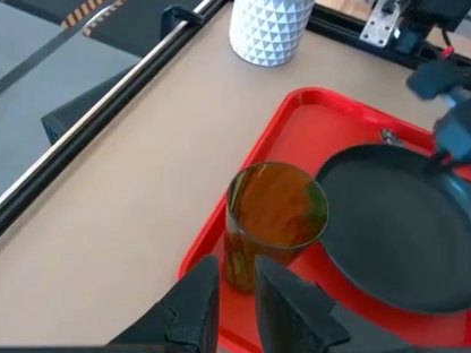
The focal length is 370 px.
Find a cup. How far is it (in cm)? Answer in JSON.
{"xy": [270, 22], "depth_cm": 55.1}
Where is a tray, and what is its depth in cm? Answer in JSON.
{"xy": [322, 123], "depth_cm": 53.5}
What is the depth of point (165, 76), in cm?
56.8
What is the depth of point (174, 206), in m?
0.470
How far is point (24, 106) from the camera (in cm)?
165.0
